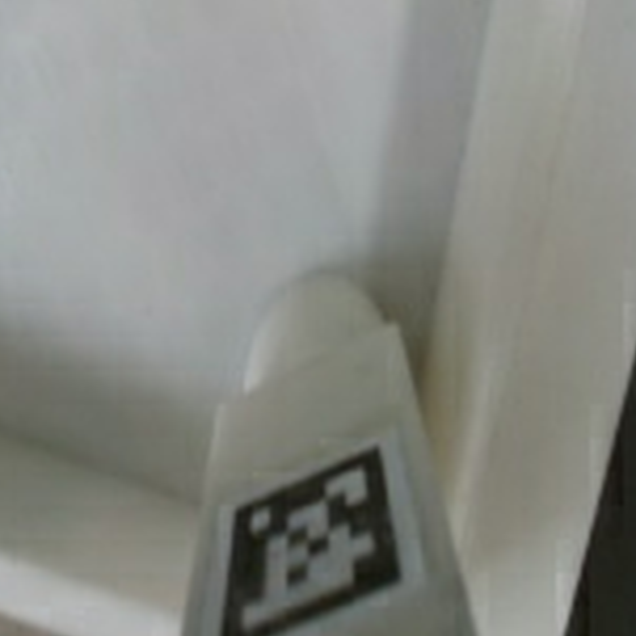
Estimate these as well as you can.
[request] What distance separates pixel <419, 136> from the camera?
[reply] 12.8 cm
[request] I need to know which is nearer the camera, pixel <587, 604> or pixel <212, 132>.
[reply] pixel <212, 132>
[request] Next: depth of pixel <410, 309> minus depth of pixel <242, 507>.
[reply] 4.7 cm
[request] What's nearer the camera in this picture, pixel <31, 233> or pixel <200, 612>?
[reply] pixel <200, 612>
